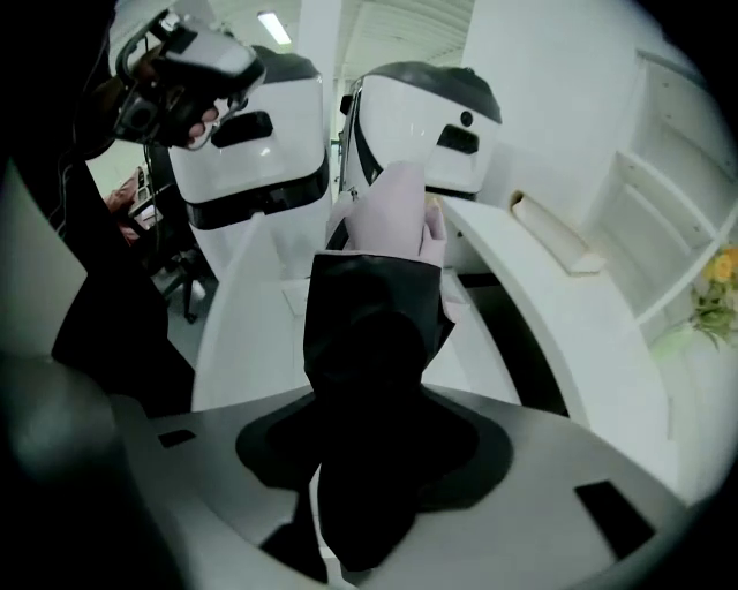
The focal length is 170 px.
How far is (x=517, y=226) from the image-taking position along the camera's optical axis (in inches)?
8.98

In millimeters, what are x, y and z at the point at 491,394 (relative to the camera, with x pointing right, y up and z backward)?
(180, -147, -208)

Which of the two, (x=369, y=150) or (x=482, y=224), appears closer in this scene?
(x=482, y=224)

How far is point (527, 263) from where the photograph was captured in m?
0.168

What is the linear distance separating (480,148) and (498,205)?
13.27 inches

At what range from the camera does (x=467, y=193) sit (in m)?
0.651

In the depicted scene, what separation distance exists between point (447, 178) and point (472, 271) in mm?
461

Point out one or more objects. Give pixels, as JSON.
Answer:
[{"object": "umbrella", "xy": [386, 218]}]

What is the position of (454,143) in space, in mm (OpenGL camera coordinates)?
(295, 536, -459)

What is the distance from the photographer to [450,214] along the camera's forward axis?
9.08 inches

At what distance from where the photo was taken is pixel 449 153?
0.489 metres

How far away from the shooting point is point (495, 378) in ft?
0.718

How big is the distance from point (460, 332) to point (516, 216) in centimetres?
23.4

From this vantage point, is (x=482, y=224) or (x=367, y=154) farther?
(x=367, y=154)

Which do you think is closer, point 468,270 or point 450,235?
point 450,235

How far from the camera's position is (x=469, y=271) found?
362mm

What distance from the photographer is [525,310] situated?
133 mm

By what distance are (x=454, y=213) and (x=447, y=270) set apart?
13.5 centimetres
